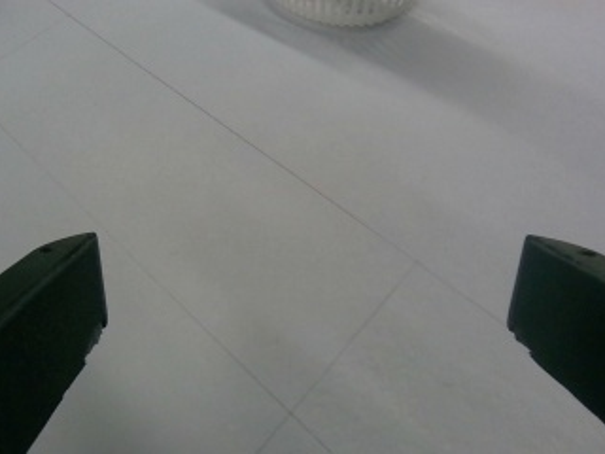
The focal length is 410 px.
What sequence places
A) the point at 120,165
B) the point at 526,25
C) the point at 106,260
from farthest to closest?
the point at 526,25
the point at 120,165
the point at 106,260

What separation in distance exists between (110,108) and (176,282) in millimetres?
130

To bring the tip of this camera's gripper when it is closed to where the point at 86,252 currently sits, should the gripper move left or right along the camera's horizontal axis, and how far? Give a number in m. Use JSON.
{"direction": "left", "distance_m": 0.043}

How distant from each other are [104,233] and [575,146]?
26.3cm

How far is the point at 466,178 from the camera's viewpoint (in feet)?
0.756

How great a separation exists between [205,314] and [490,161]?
0.571 feet

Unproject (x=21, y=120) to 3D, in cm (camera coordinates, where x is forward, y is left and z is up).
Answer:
(24.7, 18.0, 6.9)

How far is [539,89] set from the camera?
260 millimetres

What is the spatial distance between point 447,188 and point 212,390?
0.157 meters

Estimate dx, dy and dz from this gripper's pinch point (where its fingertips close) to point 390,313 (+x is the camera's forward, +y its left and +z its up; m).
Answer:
(0.083, -0.041, -0.034)

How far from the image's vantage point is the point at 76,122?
9.71 inches

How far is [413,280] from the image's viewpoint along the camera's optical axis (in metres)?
0.203

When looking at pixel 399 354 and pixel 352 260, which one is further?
pixel 352 260

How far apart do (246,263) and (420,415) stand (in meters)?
0.102

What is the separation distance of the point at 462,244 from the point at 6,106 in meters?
0.290

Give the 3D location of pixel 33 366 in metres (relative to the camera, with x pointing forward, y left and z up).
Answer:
(0.063, 0.044, -0.023)

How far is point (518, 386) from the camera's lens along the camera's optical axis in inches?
7.19

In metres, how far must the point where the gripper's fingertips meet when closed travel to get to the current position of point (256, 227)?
0.105

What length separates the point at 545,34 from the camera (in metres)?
0.283

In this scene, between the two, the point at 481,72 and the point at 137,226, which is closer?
the point at 137,226

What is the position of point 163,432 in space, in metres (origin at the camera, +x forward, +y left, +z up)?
(0.170, 0.059, -0.088)

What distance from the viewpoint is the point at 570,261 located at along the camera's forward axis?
0.081m

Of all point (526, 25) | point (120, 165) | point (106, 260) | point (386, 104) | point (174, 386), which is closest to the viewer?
point (174, 386)

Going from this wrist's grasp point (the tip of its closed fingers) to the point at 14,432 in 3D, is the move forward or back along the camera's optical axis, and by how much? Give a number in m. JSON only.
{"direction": "back", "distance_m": 0.054}

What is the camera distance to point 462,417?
177 millimetres

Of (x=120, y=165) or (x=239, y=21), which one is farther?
(x=239, y=21)

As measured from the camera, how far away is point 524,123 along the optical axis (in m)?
0.248
